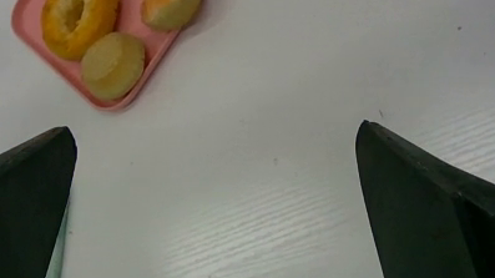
From this vantage point, how far off is the small round bread bun near (x=81, y=8)? [cm]
=> Estimated at 50 centimeters.
What is the lateral distance, with direction, from the gripper tips to the small golden bread roll near (x=111, y=66)? [cm]
=> 10 centimeters left, roughly.
How far left or right of the fingertips is the small round bread bun near (x=81, y=8)? [cm]
=> That's 15 centimeters left.
